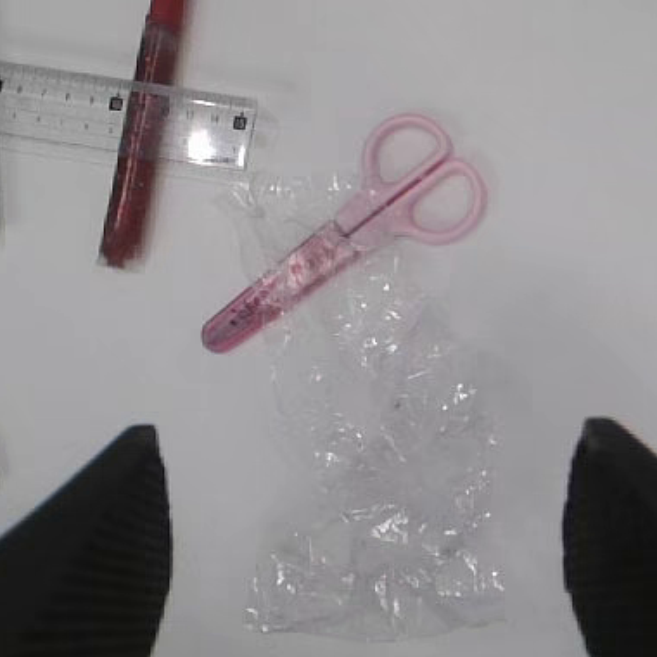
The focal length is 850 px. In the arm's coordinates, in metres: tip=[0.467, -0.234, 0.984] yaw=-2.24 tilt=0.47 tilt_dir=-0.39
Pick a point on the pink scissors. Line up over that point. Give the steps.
Pink scissors: pixel (379, 213)
Going straight down, the gripper lands at: (425, 351)
Offset right in the image ≈ -0.017 m
Offset up in the image ≈ 0.053 m
Image right, in the arm's axes = (cos(yaw), sin(yaw)) = (cos(-2.24), sin(-2.24)) = (-0.620, -0.784)
Image up, in the arm's axes = (-sin(yaw), cos(yaw)) = (0.784, -0.620)
Move = offset right × image right + offset up × image up = -0.017 × (-0.620, -0.784) + 0.053 × (0.784, -0.620) = (0.052, -0.020) m
Goal = tip + move = (0.467, -0.234) + (0.052, -0.020) = (0.519, -0.254) m
Distance to move = √(0.052² + (-0.020)²) = 0.056 m
Lined up before the move (within 0.02 m)? 0.056 ≥ 0.02, so no
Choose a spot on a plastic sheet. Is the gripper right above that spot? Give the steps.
Plastic sheet: pixel (384, 561)
Going straight down, the gripper lands at: (425, 351)
Offset right in the image ≈ -0.015 m
Offset up in the image ≈ -0.077 m
Image right, in the arm's axes = (cos(yaw), sin(yaw)) = (cos(-2.24), sin(-2.24)) = (-0.620, -0.784)
Image up, in the arm's axes = (-sin(yaw), cos(yaw)) = (0.784, -0.620)
Move = offset right × image right + offset up × image up = -0.015 × (-0.620, -0.784) + (-0.077) × (0.784, -0.620) = (-0.051, 0.059) m
Goal = tip + move = (0.467, -0.234) + (-0.051, 0.059) = (0.416, -0.175) m
Distance to move = √((-0.051)² + 0.059²) = 0.078 m
Lined up (within 0.02 m)? 0.078 ≥ 0.02, so no
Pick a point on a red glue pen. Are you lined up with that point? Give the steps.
Red glue pen: pixel (133, 180)
Going straight down, the gripper lands at: (425, 351)
Offset right in the image ≈ -0.112 m
Offset up in the image ≈ 0.066 m
Image right, in the arm's axes = (cos(yaw), sin(yaw)) = (cos(-2.24), sin(-2.24)) = (-0.620, -0.784)
Image up, in the arm's axes = (-sin(yaw), cos(yaw)) = (0.784, -0.620)
Move = offset right × image right + offset up × image up = -0.112 × (-0.620, -0.784) + 0.066 × (0.784, -0.620) = (0.121, 0.047) m
Goal = tip + move = (0.467, -0.234) + (0.121, 0.047) = (0.588, -0.187) m
Distance to move = √(0.121² + 0.047²) = 0.130 m
Lined up (within 0.02 m)? 0.130 ≥ 0.02, so no
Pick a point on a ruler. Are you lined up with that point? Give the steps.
Ruler: pixel (68, 109)
Going straight down, the gripper lands at: (425, 351)
Offset right in the image ≈ -0.139 m
Offset up in the image ≈ 0.093 m
Image right, in the arm's axes = (cos(yaw), sin(yaw)) = (cos(-2.24), sin(-2.24)) = (-0.620, -0.784)
Image up, in the arm's axes = (-sin(yaw), cos(yaw)) = (0.784, -0.620)
Move = offset right × image right + offset up × image up = -0.139 × (-0.620, -0.784) + 0.093 × (0.784, -0.620) = (0.159, 0.051) m
Goal = tip + move = (0.467, -0.234) + (0.159, 0.051) = (0.626, -0.183) m
Distance to move = √(0.159² + 0.051²) = 0.167 m
Lined up (within 0.02 m)? 0.167 ≥ 0.02, so no
